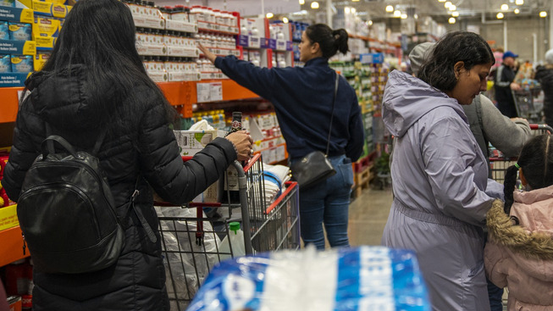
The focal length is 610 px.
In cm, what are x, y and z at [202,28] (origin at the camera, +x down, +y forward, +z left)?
(-103, 498, 60)

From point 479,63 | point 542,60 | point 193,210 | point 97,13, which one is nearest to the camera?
point 97,13

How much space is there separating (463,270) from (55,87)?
1.56 metres

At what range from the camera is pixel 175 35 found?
15.2 feet

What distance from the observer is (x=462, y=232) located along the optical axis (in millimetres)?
2291

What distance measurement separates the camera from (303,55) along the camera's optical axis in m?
3.82

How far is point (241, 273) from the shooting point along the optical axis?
94cm

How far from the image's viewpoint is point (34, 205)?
1.81 meters

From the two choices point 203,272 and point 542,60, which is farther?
point 542,60

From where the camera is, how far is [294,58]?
7.90m

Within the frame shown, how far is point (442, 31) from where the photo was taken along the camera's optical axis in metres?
25.5

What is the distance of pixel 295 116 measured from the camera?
3.72 meters

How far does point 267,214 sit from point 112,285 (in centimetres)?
90

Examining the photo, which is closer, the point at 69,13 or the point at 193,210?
the point at 69,13

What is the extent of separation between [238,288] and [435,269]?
1571mm

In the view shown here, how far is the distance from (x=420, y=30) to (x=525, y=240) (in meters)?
18.7

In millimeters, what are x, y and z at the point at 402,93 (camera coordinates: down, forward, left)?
(-234, 2307, -478)

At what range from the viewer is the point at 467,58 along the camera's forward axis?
87.8 inches

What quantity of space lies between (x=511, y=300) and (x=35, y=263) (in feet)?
5.39

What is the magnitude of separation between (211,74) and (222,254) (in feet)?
8.75

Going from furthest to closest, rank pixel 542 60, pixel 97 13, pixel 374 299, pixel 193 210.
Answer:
pixel 542 60 → pixel 193 210 → pixel 97 13 → pixel 374 299

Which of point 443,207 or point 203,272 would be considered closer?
point 443,207

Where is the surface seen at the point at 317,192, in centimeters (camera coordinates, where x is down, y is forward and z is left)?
(23, 375, -25)
